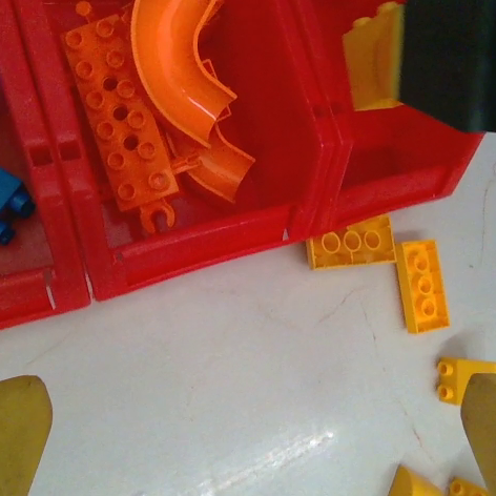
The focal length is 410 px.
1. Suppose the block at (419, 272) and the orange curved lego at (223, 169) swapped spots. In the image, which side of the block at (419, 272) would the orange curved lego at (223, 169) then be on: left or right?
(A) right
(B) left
A
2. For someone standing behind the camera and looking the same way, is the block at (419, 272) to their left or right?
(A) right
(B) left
A
